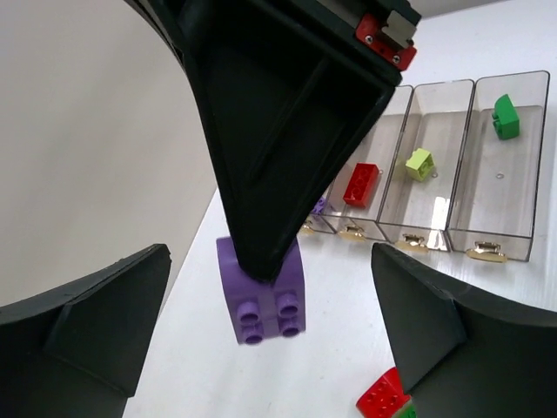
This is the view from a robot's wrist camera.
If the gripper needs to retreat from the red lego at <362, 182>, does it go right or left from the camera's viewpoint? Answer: left
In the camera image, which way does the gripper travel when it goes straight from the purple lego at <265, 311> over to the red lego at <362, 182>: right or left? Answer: right
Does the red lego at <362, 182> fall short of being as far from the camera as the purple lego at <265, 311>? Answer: no
